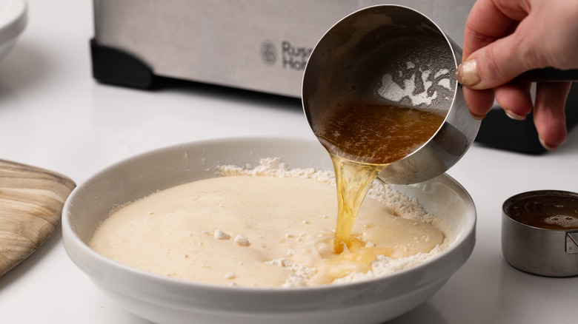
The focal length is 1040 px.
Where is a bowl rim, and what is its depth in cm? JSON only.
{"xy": [189, 284], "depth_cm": 46.6}
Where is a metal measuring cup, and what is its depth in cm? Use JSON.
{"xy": [394, 78], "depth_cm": 59.8}
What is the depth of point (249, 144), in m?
0.656
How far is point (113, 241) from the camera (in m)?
0.548
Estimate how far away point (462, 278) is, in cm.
58.2
